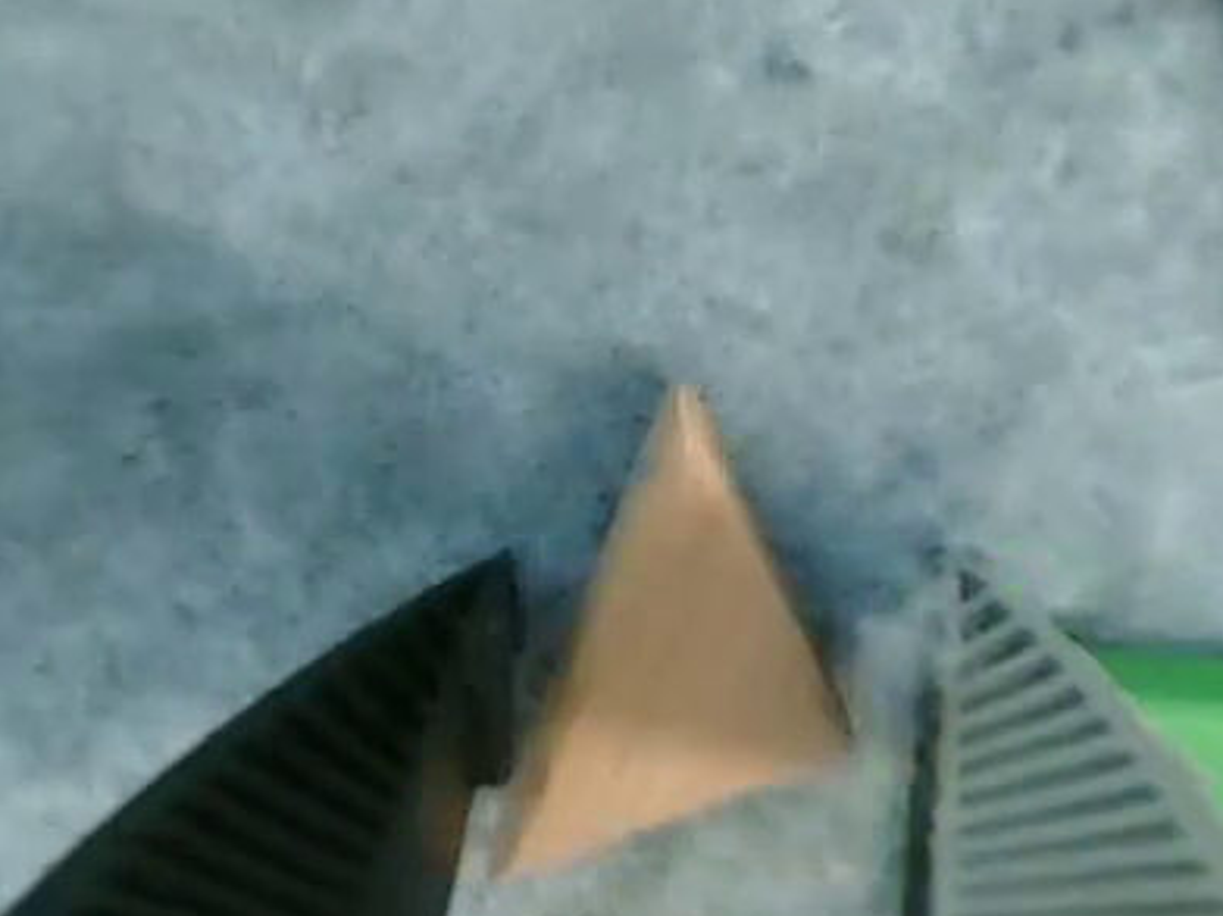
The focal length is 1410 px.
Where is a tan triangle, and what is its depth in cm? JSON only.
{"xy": [692, 698], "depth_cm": 11.3}
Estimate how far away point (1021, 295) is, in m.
0.11
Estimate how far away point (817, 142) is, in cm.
10.2
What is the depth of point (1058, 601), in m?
0.12
